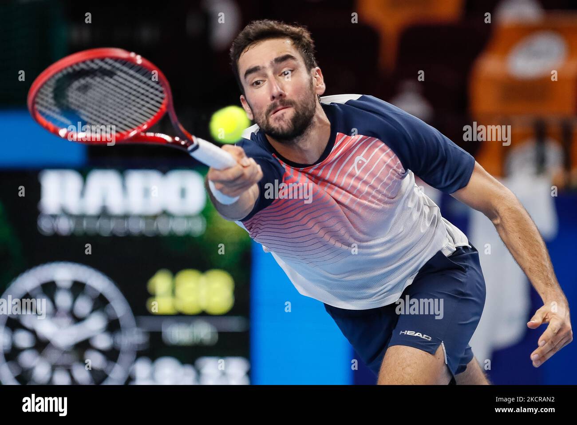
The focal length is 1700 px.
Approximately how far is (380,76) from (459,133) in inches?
91.3

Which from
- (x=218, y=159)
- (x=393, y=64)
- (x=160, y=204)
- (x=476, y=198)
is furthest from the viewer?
(x=393, y=64)

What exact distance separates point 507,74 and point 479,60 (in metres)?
0.36

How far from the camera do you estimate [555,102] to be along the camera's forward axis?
15.9m

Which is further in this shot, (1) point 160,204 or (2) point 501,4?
(2) point 501,4

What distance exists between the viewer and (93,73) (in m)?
7.43

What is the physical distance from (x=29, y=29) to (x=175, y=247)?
2299mm

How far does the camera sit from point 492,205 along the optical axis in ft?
24.6

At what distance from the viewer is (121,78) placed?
23.9 feet

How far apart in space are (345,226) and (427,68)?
8.63 meters

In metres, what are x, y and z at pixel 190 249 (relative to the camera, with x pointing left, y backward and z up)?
(0.71, -12.19, -0.27)

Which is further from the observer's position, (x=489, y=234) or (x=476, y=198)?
(x=489, y=234)

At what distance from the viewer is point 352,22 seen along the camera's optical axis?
52.2 feet

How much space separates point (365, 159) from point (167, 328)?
5162 mm

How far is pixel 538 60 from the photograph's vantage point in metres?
16.5

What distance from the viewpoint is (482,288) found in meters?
7.88

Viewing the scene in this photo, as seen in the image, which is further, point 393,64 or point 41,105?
point 393,64

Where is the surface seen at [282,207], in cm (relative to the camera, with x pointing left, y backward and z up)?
(2, -716, 2)

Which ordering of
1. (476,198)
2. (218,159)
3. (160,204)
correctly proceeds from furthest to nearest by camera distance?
1. (160,204)
2. (476,198)
3. (218,159)

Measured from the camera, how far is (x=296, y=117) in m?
7.11

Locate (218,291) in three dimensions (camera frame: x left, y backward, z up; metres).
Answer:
(0.51, -12.23, -0.57)

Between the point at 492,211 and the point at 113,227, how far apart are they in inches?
200

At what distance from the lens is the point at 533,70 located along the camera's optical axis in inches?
639
